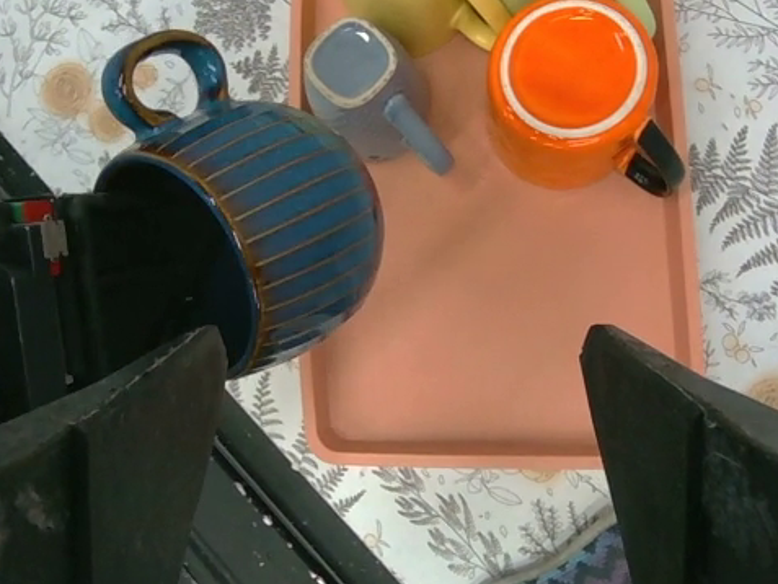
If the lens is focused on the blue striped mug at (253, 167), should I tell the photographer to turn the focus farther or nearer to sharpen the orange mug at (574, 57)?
Farther.

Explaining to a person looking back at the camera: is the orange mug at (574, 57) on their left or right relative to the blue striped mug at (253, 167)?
Left.

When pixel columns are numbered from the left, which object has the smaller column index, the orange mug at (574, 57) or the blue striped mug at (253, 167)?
The blue striped mug.

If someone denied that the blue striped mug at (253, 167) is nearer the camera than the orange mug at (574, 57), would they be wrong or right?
Wrong.

